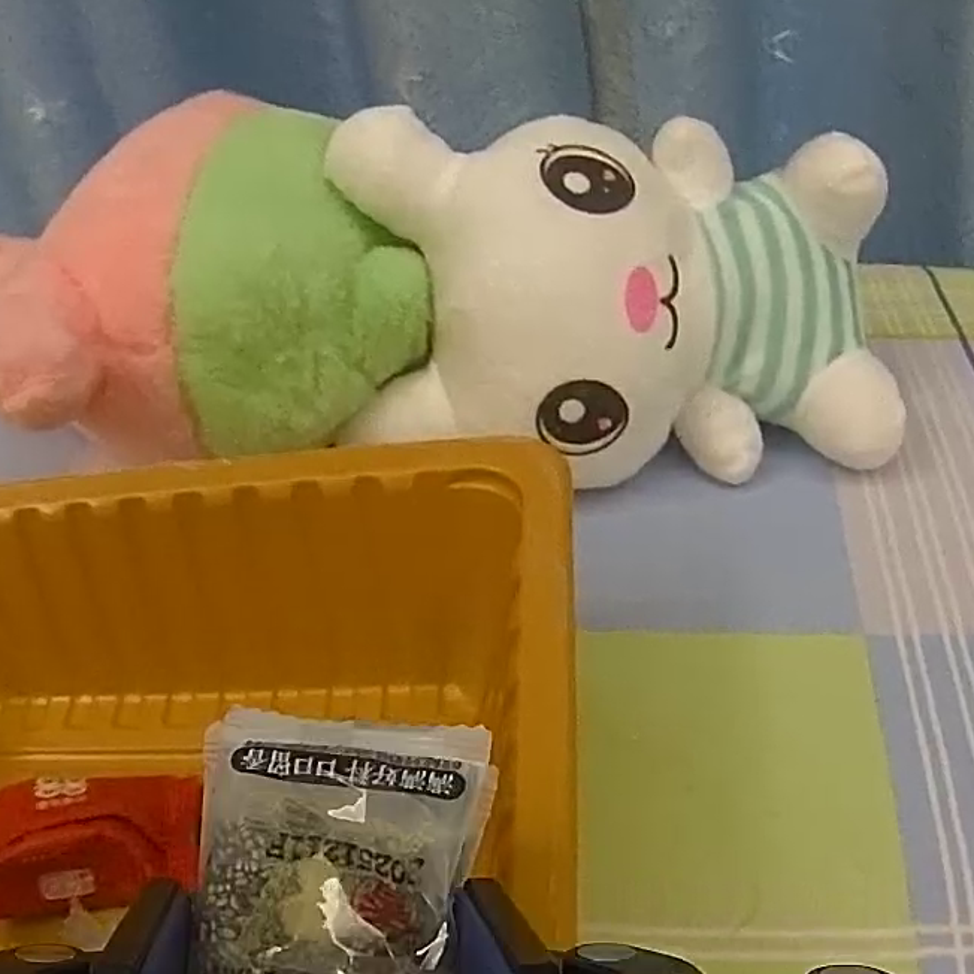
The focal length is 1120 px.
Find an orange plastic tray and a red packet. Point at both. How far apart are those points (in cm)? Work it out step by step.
Orange plastic tray: pixel (550, 650), depth: about 23.2 cm
Red packet: pixel (64, 852), depth: about 27.3 cm
Gap in the image plane: about 12.4 cm
Depth gap = 27.3 - 23.2 = 4.1 cm
Total distance = sqrt(gap in the image plane^2 + depth gap^2) = sqrt(12.4^2 + 4.1^2) = 13.1 cm
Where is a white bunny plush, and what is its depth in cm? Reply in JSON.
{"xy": [625, 292], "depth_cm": 31.7}
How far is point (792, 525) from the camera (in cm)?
33.8
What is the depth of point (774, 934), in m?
0.244
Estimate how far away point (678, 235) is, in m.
0.321
